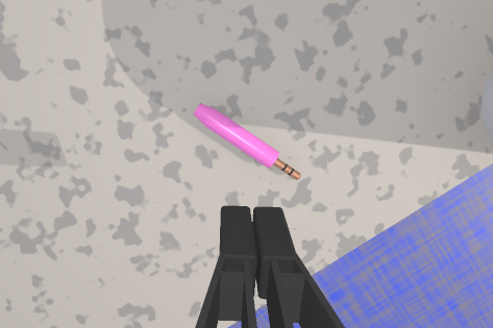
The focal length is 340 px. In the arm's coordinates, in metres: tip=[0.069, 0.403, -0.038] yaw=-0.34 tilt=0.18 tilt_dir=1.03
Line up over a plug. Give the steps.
Plug: at (242, 139)
Where the gripper would land: (237, 181)
Error right in the image ≈ 0.000 m
Error up in the image ≈ 0.020 m
Image right, in the arm's axes = (cos(yaw), sin(yaw)) = (cos(-0.34), sin(-0.34)) = (0.943, -0.333)
Image up, in the arm's axes = (-sin(yaw), cos(yaw)) = (0.333, 0.943)
Move = error right × image right + error up × image up = 0.000 × (0.943, -0.333) + 0.020 × (0.333, 0.943) = (0.007, 0.019) m
Goal = tip + move = (0.069, 0.403) + (0.007, 0.019) = (0.076, 0.422) m
Distance to move = √(0.007² + 0.019²) = 0.02025 m
Lined up to begin with (within 0.02 m)? 0.02025 ≥ 0.02, so no
